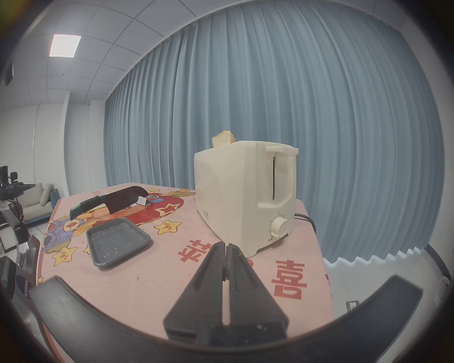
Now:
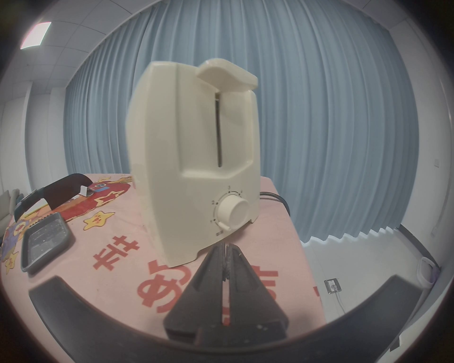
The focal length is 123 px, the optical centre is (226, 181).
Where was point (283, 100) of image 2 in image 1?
[313, 122]
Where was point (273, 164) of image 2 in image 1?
[305, 184]
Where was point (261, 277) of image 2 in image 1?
[295, 266]
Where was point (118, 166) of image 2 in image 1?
[158, 177]
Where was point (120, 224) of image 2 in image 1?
[191, 231]
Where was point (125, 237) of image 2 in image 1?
[199, 241]
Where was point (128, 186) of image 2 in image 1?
[182, 200]
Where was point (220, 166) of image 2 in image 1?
[273, 199]
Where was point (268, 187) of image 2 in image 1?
[300, 209]
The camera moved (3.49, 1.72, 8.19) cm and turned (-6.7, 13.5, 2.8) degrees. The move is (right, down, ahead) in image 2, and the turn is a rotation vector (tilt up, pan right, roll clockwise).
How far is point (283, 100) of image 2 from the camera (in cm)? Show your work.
Match in image 1: (313, 122)
Lens distortion: too large to triangulate
Estimated depth ≈ 69.4 cm
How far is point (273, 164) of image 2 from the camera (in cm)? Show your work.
Match in image 1: (305, 184)
Lens distortion: too large to triangulate
Estimated depth ≈ 83.7 cm
